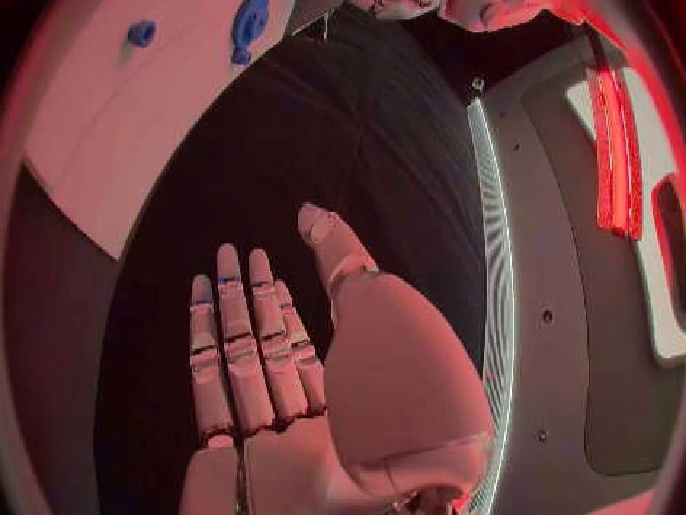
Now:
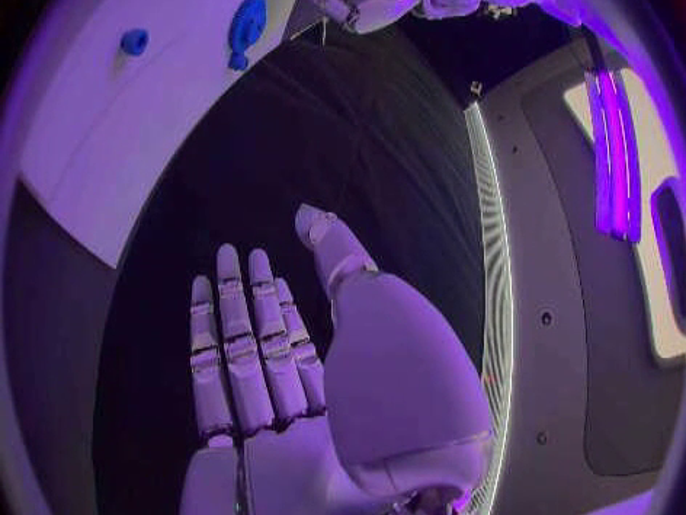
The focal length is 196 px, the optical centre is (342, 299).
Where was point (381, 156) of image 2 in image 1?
[383, 153]
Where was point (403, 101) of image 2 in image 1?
[404, 97]
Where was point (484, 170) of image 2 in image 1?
[486, 164]
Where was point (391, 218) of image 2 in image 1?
[393, 216]
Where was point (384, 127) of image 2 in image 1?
[385, 124]
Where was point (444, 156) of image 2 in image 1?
[445, 153]
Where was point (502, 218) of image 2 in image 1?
[503, 214]
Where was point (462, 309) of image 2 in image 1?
[464, 306]
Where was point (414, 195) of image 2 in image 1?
[416, 192]
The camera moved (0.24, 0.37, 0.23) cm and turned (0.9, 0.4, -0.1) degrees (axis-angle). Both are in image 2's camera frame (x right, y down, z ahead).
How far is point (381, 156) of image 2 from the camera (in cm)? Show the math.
Same point in image 1: (383, 153)
Lens distortion: too large to triangulate
Estimated depth ≈ 83.4 cm
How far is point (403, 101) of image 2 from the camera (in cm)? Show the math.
Same point in image 1: (404, 97)
Lens distortion: too large to triangulate
Estimated depth ≈ 101.7 cm
